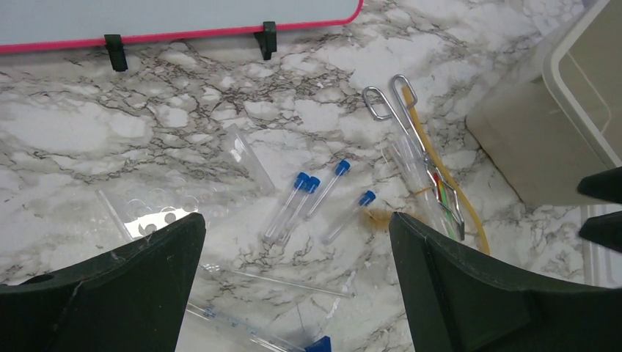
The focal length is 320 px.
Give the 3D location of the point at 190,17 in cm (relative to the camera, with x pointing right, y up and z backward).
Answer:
(-12.0, 15.8, -30.7)

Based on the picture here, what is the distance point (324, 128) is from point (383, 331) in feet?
0.798

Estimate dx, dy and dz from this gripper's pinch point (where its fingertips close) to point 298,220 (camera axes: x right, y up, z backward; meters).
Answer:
(-0.010, -0.025, -0.198)

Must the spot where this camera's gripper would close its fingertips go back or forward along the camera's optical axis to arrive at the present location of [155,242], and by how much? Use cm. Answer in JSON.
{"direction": "back", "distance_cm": 4.6}

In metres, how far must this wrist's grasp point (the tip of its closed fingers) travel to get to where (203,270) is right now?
0.196

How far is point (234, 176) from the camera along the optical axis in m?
0.332

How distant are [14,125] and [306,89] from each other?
28.1 centimetres

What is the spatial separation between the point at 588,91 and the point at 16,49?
0.769 m

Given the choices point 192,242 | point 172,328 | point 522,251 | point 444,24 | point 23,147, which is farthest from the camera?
point 444,24

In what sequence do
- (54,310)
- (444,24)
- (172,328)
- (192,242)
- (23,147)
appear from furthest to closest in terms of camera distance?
1. (444,24)
2. (23,147)
3. (192,242)
4. (172,328)
5. (54,310)

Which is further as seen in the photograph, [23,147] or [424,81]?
[424,81]

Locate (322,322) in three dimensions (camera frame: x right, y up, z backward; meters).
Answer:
(0.009, -0.151, -0.334)

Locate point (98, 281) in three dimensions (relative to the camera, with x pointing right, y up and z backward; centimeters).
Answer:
(-5.0, -2.4, -7.3)

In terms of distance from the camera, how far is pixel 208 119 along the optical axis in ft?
1.098

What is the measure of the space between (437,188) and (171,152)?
12.90 inches

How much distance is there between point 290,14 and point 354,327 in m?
0.350

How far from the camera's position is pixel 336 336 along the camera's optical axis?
1.104 ft

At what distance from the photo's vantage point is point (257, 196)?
1.104 feet

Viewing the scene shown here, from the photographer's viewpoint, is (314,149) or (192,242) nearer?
(192,242)

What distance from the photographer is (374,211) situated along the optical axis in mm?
383

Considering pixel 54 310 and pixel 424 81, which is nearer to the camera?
pixel 54 310

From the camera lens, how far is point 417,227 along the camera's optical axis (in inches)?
4.70

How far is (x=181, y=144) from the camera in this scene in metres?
0.319

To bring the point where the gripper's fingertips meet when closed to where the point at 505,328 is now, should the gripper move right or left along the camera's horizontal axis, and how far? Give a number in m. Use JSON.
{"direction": "right", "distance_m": 0.046}

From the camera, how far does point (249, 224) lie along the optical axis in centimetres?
32.8

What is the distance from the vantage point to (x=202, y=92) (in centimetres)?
33.8

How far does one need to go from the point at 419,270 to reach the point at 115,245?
27.6 cm
